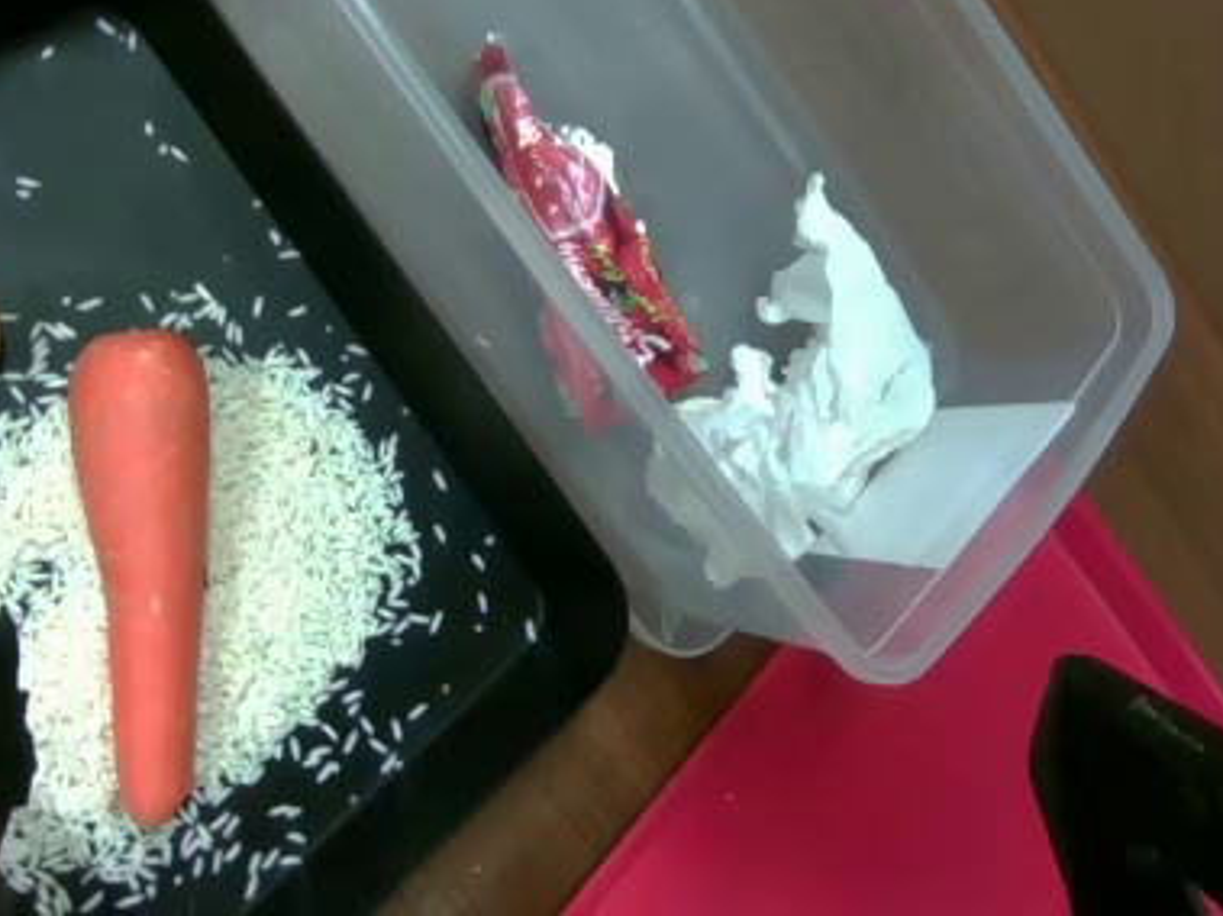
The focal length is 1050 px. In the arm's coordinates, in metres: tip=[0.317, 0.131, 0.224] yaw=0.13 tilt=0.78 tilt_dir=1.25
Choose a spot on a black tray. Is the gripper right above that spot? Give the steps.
Black tray: pixel (466, 453)
Spot straight below the gripper: (214, 618)
Offset right in the image ≈ 0.072 m
Offset up in the image ≈ 0.051 m
Image right, in the arm's axes = (cos(yaw), sin(yaw)) = (cos(0.13), sin(0.13)) = (0.992, 0.130)
Image up, in the arm's axes = (-sin(yaw), cos(yaw)) = (-0.130, 0.992)
Move = offset right × image right + offset up × image up = 0.072 × (0.992, 0.130) + 0.051 × (-0.130, 0.992) = (0.065, 0.060) m
Goal = tip + move = (0.317, 0.131) + (0.065, 0.060) = (0.382, 0.191) m
Distance to move = √(0.065² + 0.060²) = 0.088 m
Lined up (within 0.02 m)? 0.088 ≥ 0.02, so no
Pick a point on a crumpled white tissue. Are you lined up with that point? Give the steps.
Crumpled white tissue: pixel (824, 369)
Spot straight below the gripper: (214, 618)
Offset right in the image ≈ 0.179 m
Offset up in the image ≈ 0.079 m
Image right, in the arm's axes = (cos(yaw), sin(yaw)) = (cos(0.13), sin(0.13)) = (0.992, 0.130)
Image up, in the arm's axes = (-sin(yaw), cos(yaw)) = (-0.130, 0.992)
Move = offset right × image right + offset up × image up = 0.179 × (0.992, 0.130) + 0.079 × (-0.130, 0.992) = (0.167, 0.102) m
Goal = tip + move = (0.317, 0.131) + (0.167, 0.102) = (0.484, 0.233) m
Distance to move = √(0.167² + 0.102²) = 0.196 m
Lined up (within 0.02 m)? 0.196 ≥ 0.02, so no
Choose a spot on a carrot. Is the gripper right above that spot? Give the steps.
Carrot: pixel (140, 559)
Spot straight below the gripper: (214, 618)
Offset right in the image ≈ -0.023 m
Offset up in the image ≈ 0.016 m
Image right, in the arm's axes = (cos(yaw), sin(yaw)) = (cos(0.13), sin(0.13)) = (0.992, 0.130)
Image up, in the arm's axes = (-sin(yaw), cos(yaw)) = (-0.130, 0.992)
Move = offset right × image right + offset up × image up = -0.023 × (0.992, 0.130) + 0.016 × (-0.130, 0.992) = (-0.025, 0.013) m
Goal = tip + move = (0.317, 0.131) + (-0.025, 0.013) = (0.292, 0.144) m
Distance to move = √((-0.025)² + 0.013²) = 0.028 m
Lined up (within 0.02 m)? 0.028 ≥ 0.02, so no
